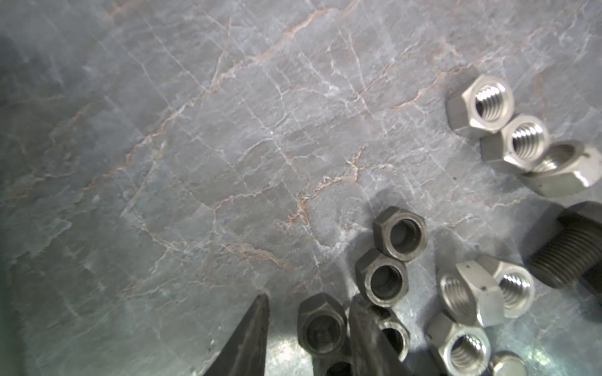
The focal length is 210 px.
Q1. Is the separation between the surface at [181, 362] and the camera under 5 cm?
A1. No

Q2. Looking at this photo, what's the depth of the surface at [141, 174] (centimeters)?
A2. It's 9.1 cm away.

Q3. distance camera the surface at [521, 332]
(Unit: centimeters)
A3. The depth is 11.0 cm.

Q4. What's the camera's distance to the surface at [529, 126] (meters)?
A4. Looks like 0.096 m.

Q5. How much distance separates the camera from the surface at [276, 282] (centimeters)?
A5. 9.7 cm.

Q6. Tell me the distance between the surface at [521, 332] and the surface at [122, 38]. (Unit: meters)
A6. Straight line: 0.233 m.

